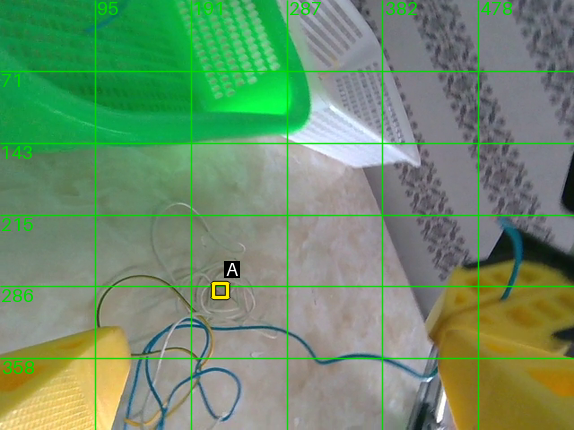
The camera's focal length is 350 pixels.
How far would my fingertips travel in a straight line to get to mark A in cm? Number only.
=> 19.7
